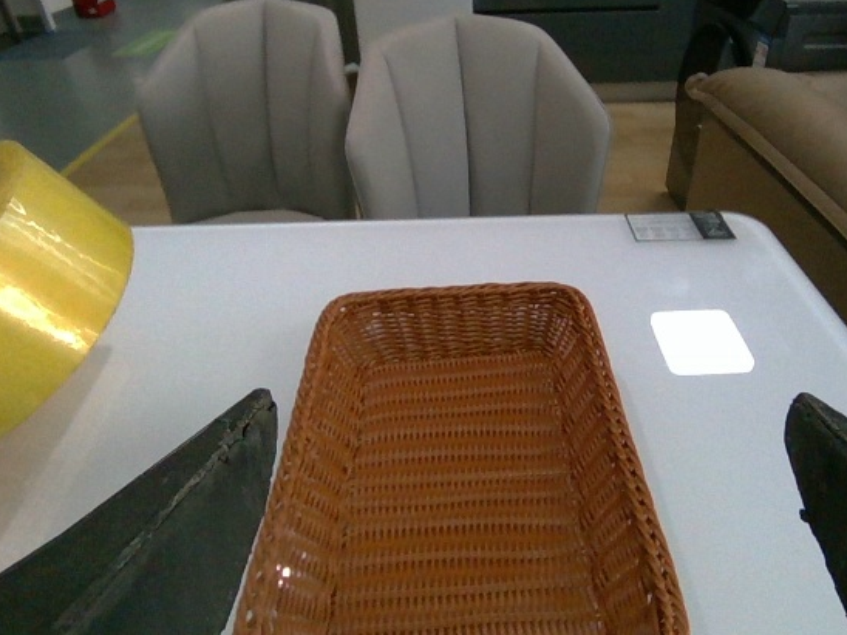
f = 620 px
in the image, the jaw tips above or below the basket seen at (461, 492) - Above
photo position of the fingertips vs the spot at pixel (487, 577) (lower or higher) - Higher
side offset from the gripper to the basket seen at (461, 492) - 0.023 m to the left
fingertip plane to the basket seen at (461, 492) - 0.240 m
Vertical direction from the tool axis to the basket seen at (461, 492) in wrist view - Down
